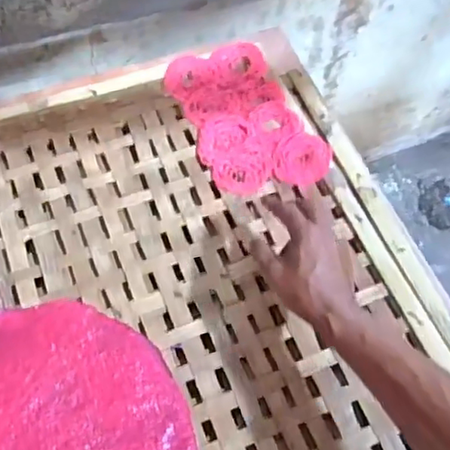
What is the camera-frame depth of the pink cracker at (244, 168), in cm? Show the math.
Opposite edges: (210, 173), (271, 173)
Actual size parallel to the image plane ≈ 7.7 cm
Size in the image = 271 − 210 = 61 px
Focal length ≈ 590 px
Distance = focal length × actual size ÷ size in the image = 590 × 7.7 ÷ 61 = 74.5 cm
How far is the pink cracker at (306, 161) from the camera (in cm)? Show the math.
Opposite edges: (274, 161), (332, 161)
Actual size parallel to the image plane ≈ 7.4 cm
Size in the image = 332 − 274 = 58 px
Distance = focal length × actual size ÷ size in the image = 590 × 7.4 ÷ 58 = 75.3 cm
